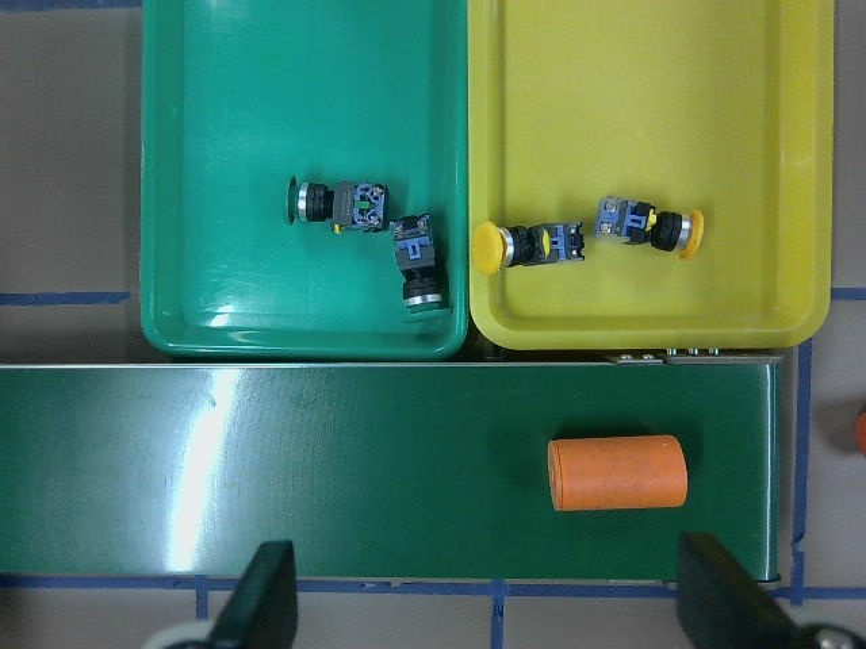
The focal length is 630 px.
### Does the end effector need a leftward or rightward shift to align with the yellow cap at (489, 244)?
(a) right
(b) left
a

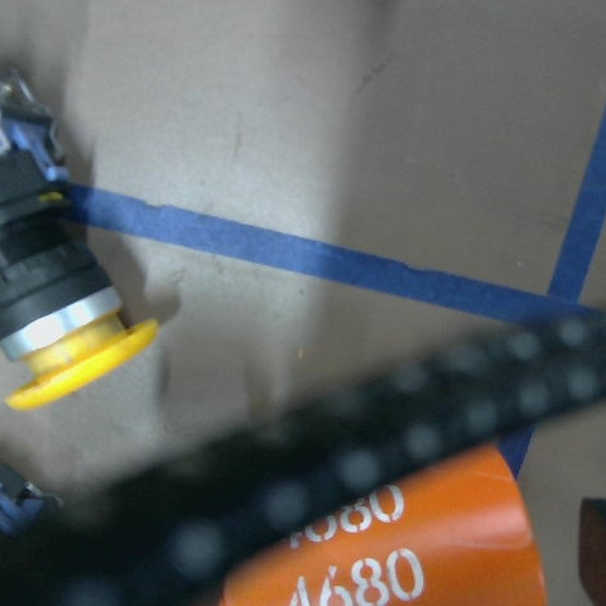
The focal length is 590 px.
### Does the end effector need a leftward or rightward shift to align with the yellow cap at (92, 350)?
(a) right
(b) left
b

